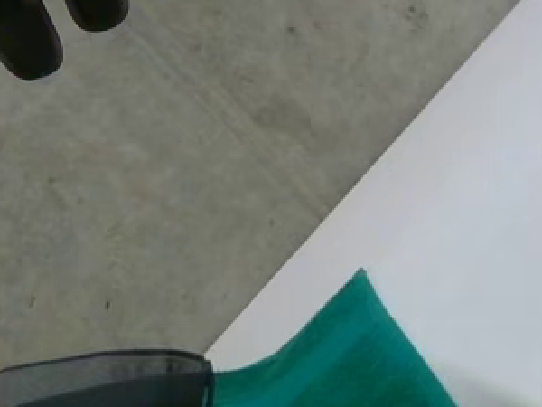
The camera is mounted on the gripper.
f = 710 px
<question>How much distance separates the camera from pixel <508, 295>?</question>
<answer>roughly 37.5 centimetres</answer>
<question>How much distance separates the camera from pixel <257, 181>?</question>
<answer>roughly 69.1 centimetres</answer>
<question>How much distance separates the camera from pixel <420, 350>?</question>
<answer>roughly 39.9 centimetres</answer>
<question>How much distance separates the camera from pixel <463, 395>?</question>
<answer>roughly 34.1 centimetres</answer>
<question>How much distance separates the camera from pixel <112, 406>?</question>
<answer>roughly 30.0 centimetres</answer>
